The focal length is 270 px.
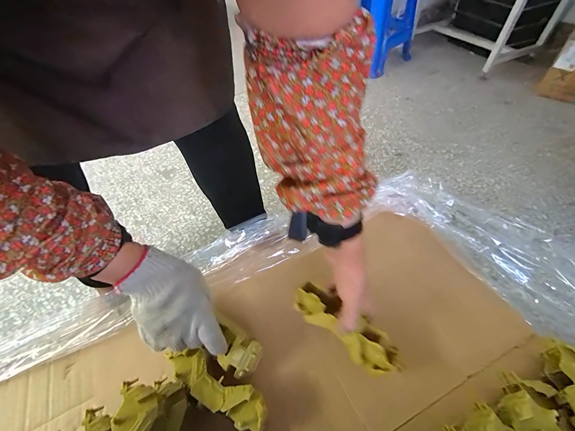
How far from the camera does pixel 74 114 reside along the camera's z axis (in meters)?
0.40

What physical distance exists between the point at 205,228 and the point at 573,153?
143.9cm

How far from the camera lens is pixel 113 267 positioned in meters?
0.32

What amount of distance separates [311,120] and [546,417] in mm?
409

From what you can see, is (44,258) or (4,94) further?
(4,94)

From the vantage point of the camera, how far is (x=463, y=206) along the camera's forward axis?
1.656 ft

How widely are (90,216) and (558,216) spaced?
1.24 metres

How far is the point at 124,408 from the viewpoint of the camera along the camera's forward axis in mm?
311

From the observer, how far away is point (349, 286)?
35.1 centimetres

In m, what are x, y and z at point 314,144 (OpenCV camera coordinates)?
(0.026, -0.068, 0.258)

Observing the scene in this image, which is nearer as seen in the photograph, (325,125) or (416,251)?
(325,125)

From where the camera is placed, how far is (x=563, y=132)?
1.14 metres

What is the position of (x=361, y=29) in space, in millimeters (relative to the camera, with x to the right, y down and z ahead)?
(62, -158, 226)

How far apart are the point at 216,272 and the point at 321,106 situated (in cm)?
37.8

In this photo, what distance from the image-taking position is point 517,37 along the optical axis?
5.190 feet

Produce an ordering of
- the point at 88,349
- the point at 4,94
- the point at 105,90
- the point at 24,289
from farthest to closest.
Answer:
the point at 24,289 > the point at 88,349 > the point at 105,90 > the point at 4,94

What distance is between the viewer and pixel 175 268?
0.36m

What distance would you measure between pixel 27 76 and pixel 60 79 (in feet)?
0.11

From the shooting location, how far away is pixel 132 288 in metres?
0.34

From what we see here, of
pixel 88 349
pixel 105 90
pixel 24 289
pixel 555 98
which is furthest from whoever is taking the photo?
pixel 555 98

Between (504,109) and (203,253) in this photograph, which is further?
(504,109)

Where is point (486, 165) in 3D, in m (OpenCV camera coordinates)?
(0.763, -0.191, 1.028)

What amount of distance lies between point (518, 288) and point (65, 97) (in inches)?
31.19
